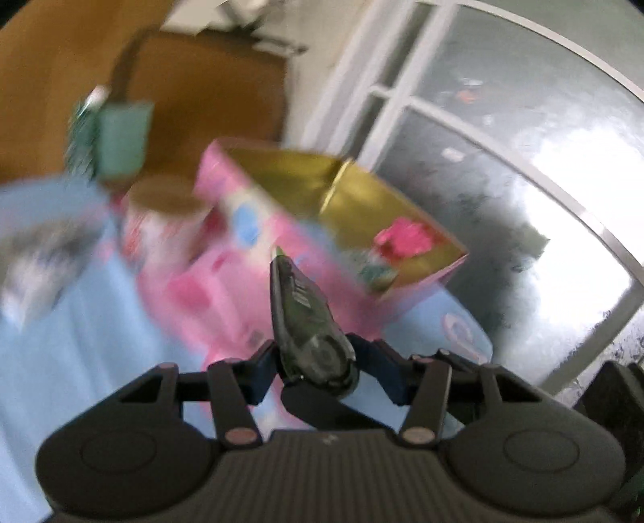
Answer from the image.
Prompt: Report the depth value at pixel [223, 144].
Response: Estimated at 36.5 cm.

Prompt: Pixel [285, 221] is it farther from camera than pixel [186, 133]? (yes/no)
Response: no

Prompt: If I'm looking through this camera, how far away is pixel [554, 253]?
Response: 40.2 cm.

Prompt: What's the as-the-crow-flies distance from pixel [223, 144] to pixel [554, 253]?
Response: I'd say 54.6 cm.

